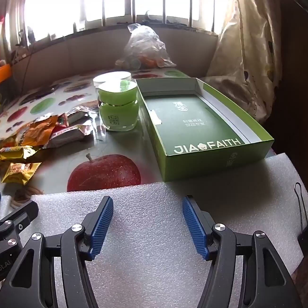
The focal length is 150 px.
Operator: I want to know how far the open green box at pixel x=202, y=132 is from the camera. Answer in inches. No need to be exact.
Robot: Approximately 8 inches
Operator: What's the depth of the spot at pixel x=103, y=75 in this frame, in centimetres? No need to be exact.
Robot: Approximately 24 centimetres
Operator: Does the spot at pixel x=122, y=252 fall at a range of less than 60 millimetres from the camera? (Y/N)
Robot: N
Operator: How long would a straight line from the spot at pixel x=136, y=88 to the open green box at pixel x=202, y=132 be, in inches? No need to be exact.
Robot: Approximately 4 inches
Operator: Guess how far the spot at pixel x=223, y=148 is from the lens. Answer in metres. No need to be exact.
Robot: Approximately 0.12 metres
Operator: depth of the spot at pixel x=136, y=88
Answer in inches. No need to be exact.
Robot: Approximately 7 inches
